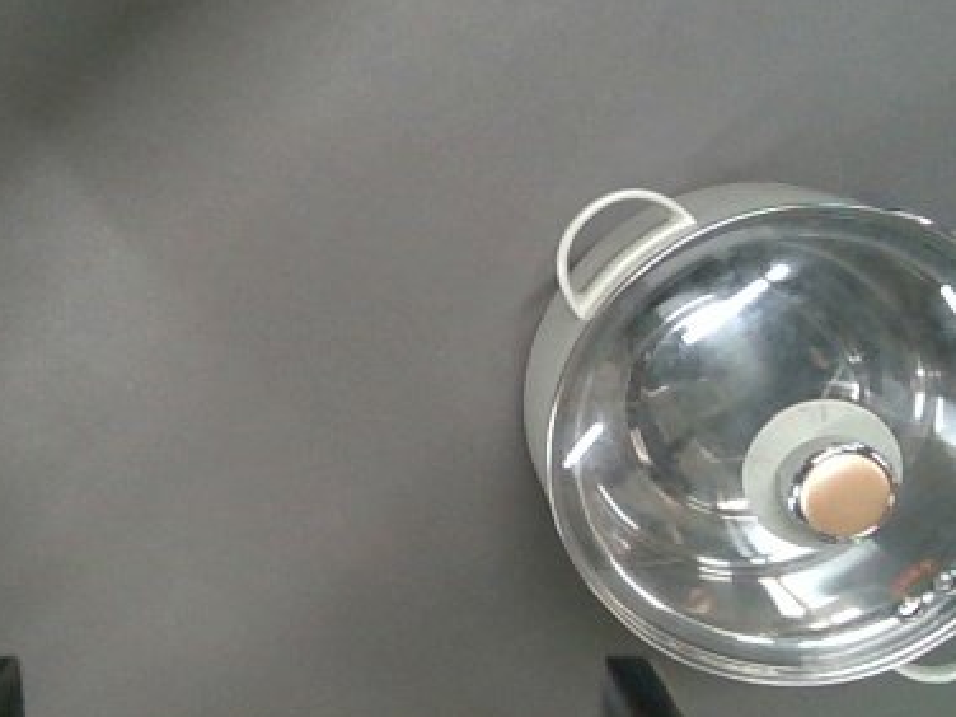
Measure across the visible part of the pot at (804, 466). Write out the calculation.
True span ~ 23.6 cm
Opposite edges: (732, 674), (847, 199)
Span in the image = sqrt((847 - 732)**2 + (674 - 199)**2) = 489 px
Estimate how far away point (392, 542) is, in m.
0.636
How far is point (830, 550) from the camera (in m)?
0.499
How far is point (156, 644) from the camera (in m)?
0.665
